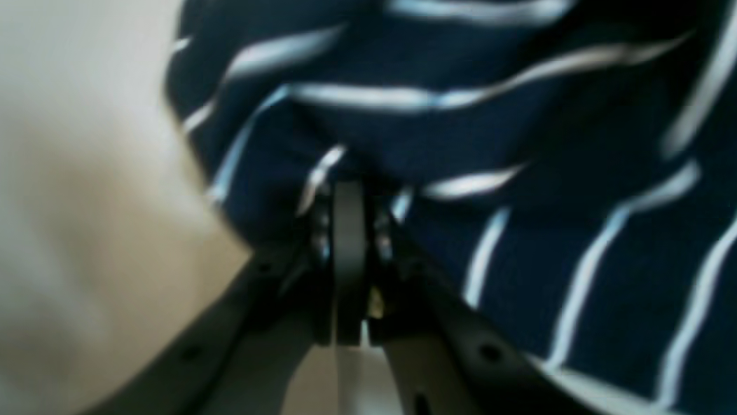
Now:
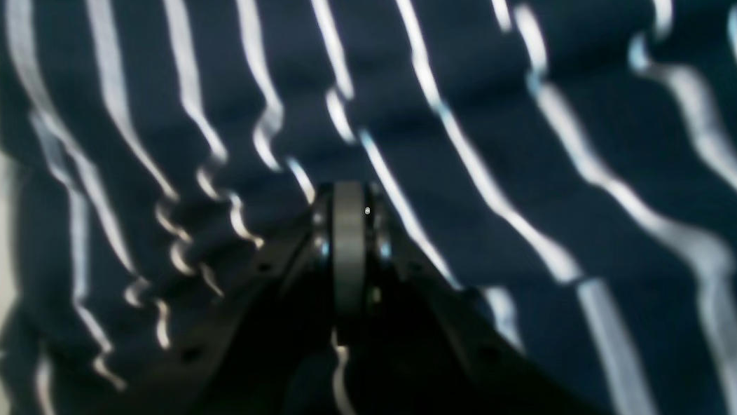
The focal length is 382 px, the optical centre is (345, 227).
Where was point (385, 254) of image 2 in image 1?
on the gripper
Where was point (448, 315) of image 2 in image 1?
on the gripper
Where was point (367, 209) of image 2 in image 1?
on the gripper
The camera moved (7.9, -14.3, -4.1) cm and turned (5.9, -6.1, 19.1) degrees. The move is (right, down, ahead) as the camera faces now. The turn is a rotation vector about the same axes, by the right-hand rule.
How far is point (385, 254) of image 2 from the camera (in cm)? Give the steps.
Same point in image 1: it moves with the camera, so can't triangulate
Depth ≈ 9.0 cm
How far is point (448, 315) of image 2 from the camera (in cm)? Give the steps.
Same point in image 1: it moves with the camera, so can't triangulate
Depth ≈ 7.1 cm
